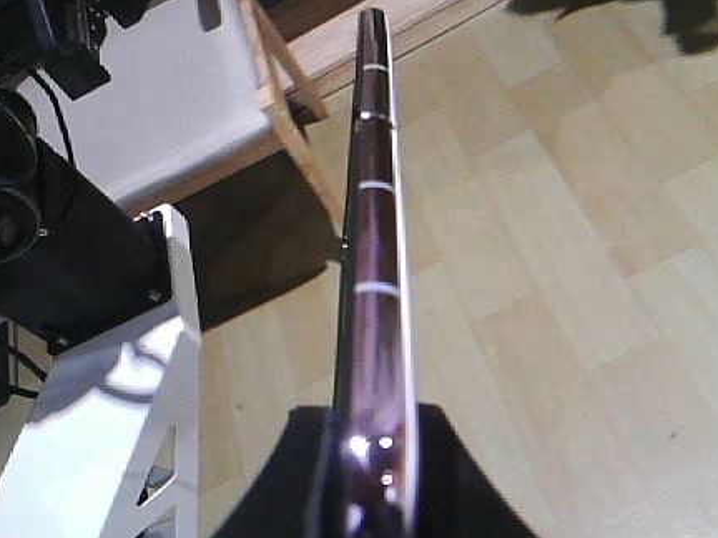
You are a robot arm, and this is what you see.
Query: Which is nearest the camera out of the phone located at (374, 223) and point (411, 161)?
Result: the phone located at (374, 223)
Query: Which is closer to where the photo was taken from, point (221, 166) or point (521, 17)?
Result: point (221, 166)
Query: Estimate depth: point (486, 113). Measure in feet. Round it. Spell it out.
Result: five feet
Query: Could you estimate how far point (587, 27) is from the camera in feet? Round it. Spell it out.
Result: five feet
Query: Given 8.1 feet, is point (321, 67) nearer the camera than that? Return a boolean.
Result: true
